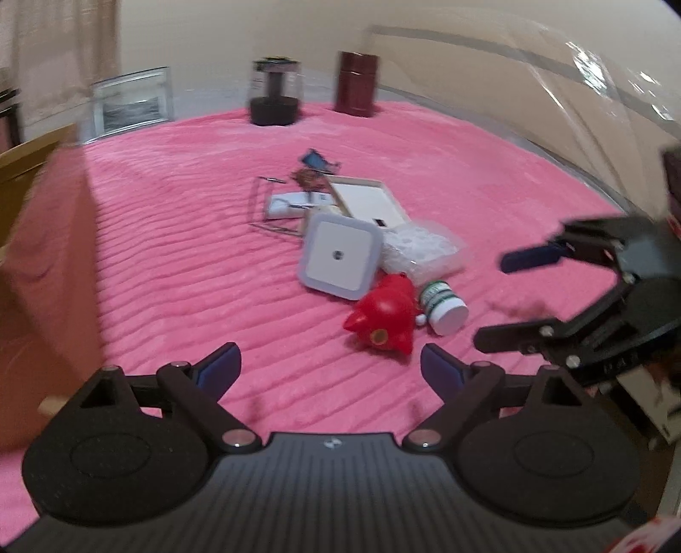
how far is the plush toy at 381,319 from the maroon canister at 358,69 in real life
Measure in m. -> 0.730 m.
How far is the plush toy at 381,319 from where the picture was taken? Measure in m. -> 0.209 m.
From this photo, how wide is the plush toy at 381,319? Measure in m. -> 0.043 m.
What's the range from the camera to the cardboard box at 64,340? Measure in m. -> 0.123 m.
